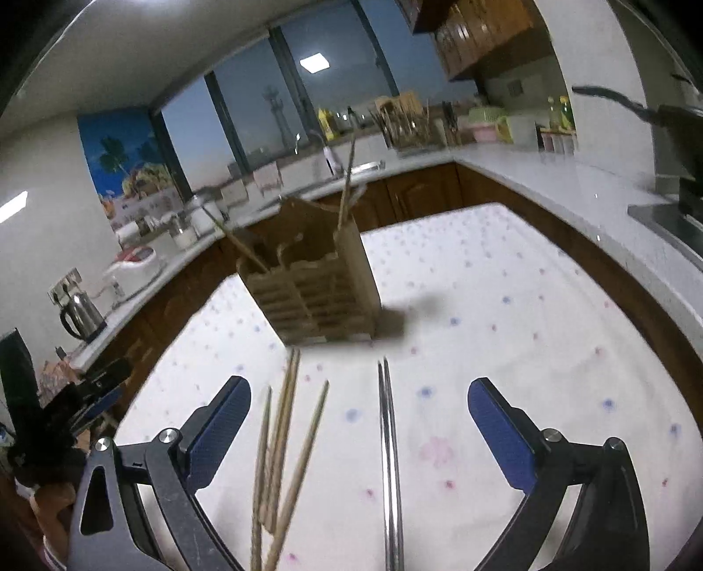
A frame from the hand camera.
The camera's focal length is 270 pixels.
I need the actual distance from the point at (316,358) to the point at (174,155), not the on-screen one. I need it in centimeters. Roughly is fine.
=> It's about 263 cm.
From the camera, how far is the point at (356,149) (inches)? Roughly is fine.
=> The camera is 63 in from the point at (356,149).
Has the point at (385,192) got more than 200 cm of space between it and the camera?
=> No
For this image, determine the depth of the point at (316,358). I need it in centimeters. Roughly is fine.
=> The point at (316,358) sits about 34 cm away.
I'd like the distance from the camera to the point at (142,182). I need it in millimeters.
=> 1527 mm from the camera.
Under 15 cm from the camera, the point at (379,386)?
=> No
